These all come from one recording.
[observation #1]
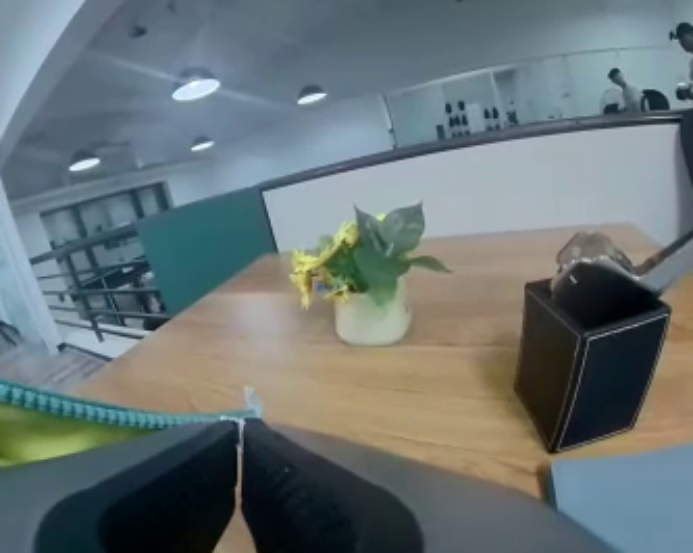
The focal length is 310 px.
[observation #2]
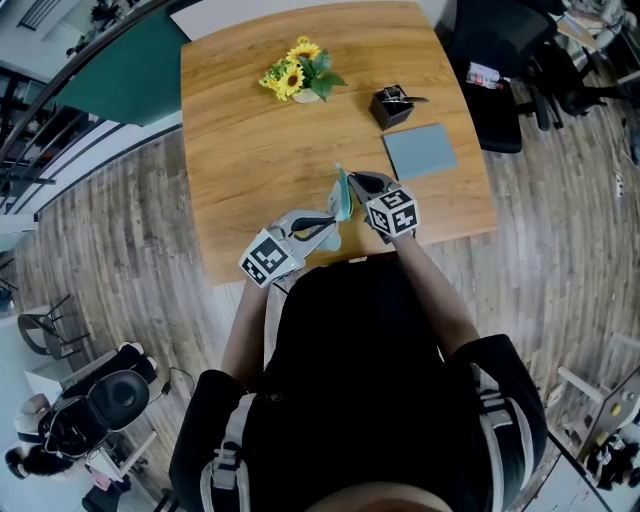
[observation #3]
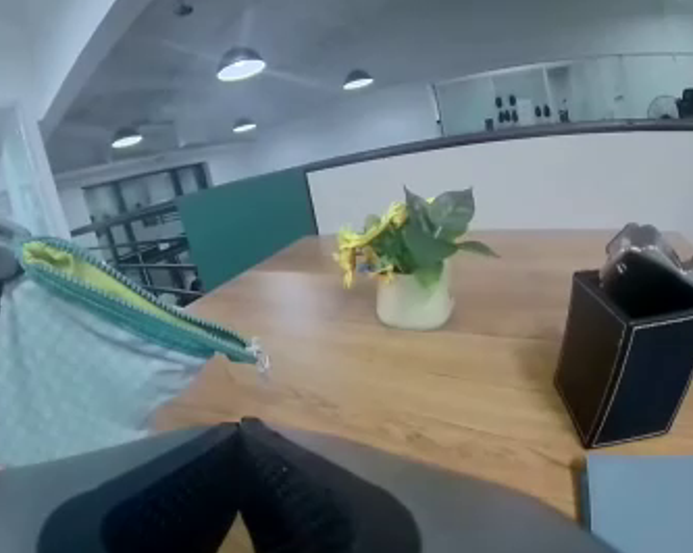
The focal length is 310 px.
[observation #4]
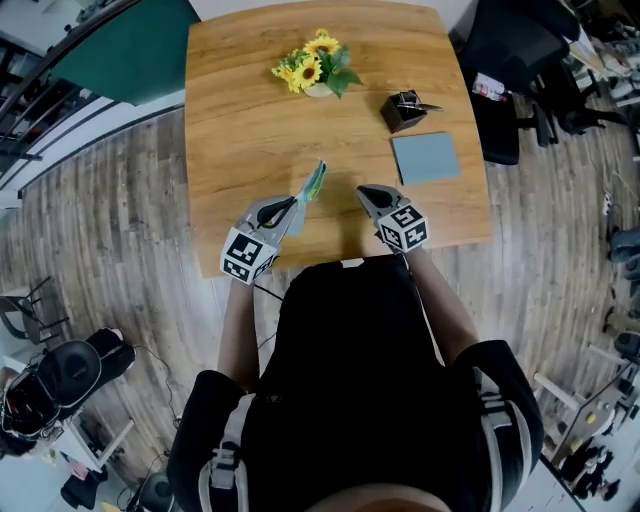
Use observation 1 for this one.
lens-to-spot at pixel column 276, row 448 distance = 8.4 cm.
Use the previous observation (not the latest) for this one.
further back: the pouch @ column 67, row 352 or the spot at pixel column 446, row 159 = The spot at pixel column 446, row 159.
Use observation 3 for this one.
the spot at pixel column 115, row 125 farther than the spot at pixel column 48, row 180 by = 144.8 cm.
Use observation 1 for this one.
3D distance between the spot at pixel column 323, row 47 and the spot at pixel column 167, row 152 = 292.7 cm.
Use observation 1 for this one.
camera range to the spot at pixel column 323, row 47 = 412.1 cm.
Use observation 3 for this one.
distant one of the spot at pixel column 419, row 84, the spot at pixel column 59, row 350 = The spot at pixel column 419, row 84.
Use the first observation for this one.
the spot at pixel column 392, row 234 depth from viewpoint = 41.6 cm.
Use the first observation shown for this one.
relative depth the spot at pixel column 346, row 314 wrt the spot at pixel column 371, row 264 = 8.1 cm.
